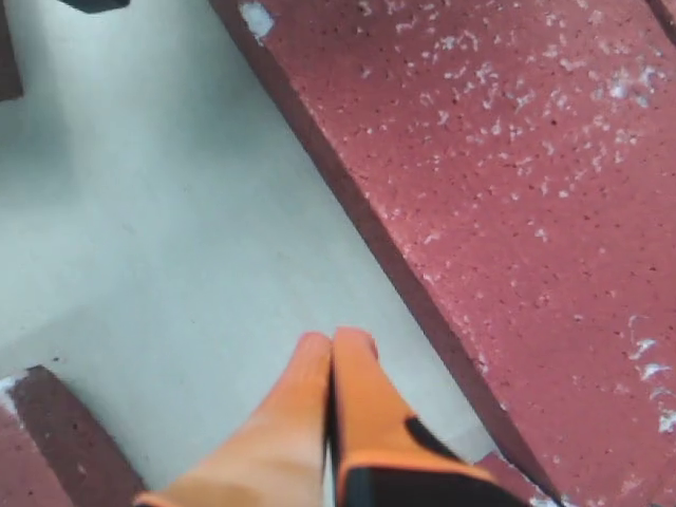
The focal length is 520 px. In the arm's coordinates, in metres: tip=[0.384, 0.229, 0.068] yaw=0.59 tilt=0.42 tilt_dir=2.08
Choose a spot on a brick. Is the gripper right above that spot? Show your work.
Brick: at (59, 459)
Spot straight below the gripper: (323, 325)
Offset right in the picture ≈ -0.078 m
Offset up in the picture ≈ -0.034 m
Picture right, in the arm's axes = (cos(yaw), sin(yaw)) = (cos(0.59), sin(0.59)) = (0.831, 0.556)
Picture up, in the arm's axes = (-sin(yaw), cos(yaw)) = (-0.556, 0.831)
Move = offset right * picture right + offset up * picture up = -0.078 * (0.831, 0.556) + (-0.034) * (-0.556, 0.831) = (-0.046, -0.072) m
New position = tip + move = (0.384, 0.229) + (-0.046, -0.072) = (0.338, 0.157) m
Length of the move = sqrt((-0.046)^2 + (-0.072)^2) = 0.085 m
Lined up (within 0.02 m)? 0.085 >= 0.02, so no
